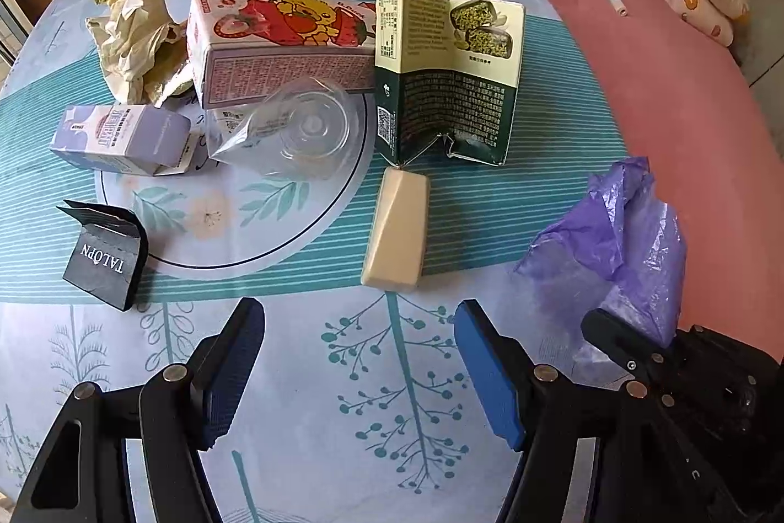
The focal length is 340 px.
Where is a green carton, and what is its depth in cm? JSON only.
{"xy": [448, 80], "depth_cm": 16.8}
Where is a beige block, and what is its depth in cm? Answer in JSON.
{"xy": [397, 229], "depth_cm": 14.7}
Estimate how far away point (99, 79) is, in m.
0.213
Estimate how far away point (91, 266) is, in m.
0.161
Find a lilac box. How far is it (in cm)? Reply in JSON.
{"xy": [123, 138], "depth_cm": 15.6}
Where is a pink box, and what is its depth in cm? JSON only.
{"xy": [283, 47], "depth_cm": 13.4}
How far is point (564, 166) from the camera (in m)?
0.211
